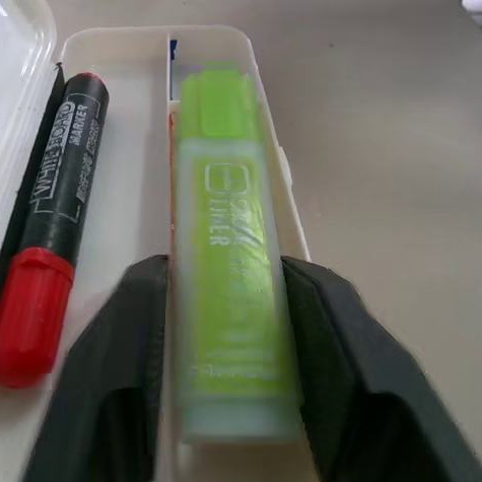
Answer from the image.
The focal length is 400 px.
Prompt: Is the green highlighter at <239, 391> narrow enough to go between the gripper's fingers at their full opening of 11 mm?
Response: no

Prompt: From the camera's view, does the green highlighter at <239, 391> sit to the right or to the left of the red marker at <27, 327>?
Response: right

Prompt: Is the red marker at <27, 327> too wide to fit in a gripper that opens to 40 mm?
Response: no

